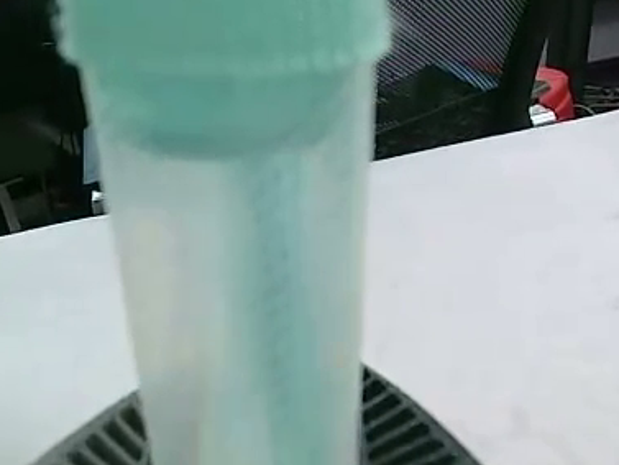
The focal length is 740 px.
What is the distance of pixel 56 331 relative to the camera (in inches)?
14.55

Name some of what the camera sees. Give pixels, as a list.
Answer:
- mint-green zip band (242, 171)

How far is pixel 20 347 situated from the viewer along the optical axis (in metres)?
0.364

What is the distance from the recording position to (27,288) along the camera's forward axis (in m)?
0.407

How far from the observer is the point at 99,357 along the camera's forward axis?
13.69 inches

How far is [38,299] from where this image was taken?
0.396m

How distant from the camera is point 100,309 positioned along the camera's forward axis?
38.0cm
